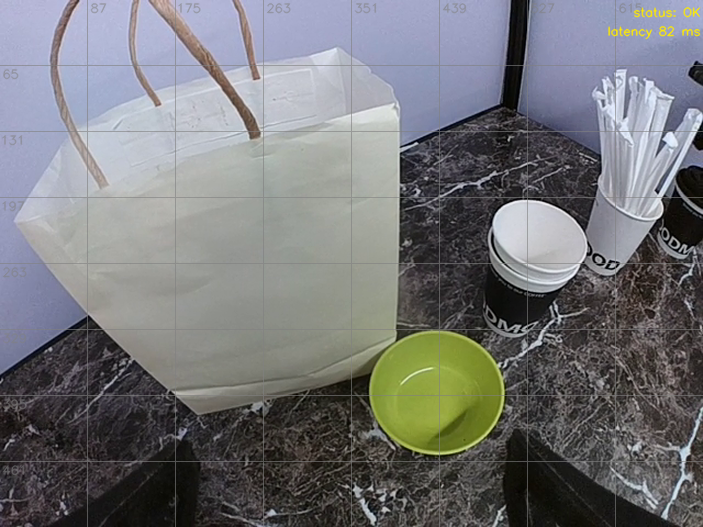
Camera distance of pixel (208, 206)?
Approx. 0.175 m.
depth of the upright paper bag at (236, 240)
Approx. 0.195 m.
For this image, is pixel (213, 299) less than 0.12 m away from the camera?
No.
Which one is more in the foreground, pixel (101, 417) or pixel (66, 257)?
Pixel (66, 257).
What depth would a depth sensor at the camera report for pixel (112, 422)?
Approx. 0.344 m.
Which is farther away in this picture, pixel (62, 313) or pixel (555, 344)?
Pixel (62, 313).
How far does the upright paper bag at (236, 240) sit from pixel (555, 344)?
Approx. 0.340 m.
